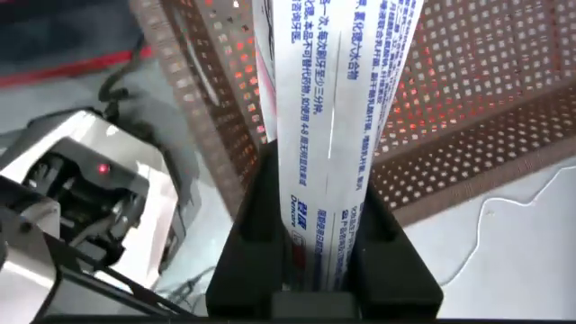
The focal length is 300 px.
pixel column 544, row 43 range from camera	298 millimeters.
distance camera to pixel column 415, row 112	298 millimeters.
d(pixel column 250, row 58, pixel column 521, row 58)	275 millimeters.
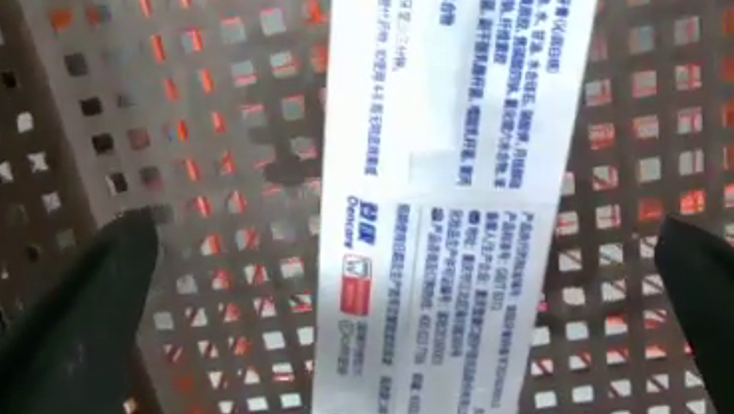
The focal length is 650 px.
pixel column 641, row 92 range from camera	171 millimeters.
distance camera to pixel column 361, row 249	120 millimeters.
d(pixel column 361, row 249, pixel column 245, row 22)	84 millimeters.
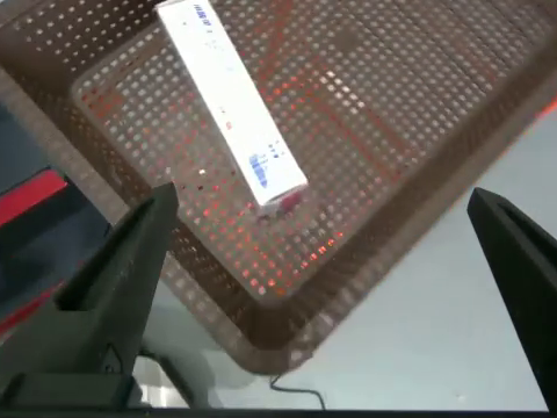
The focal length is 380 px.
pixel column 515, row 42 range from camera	397 millimeters.
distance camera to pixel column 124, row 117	372 millimeters.
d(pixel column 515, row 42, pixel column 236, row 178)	338 millimeters.
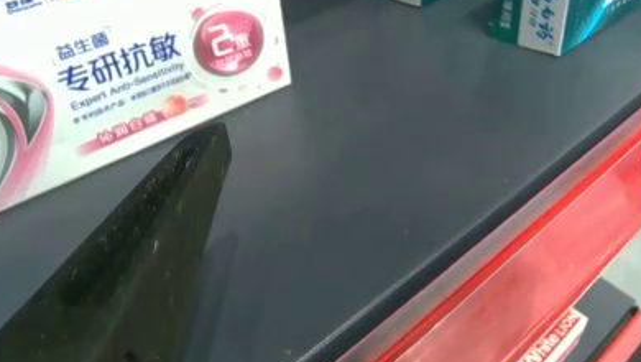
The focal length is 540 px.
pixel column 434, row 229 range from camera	201 millimeters.
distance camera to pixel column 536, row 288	213 millimeters.
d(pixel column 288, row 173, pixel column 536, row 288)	113 millimeters.
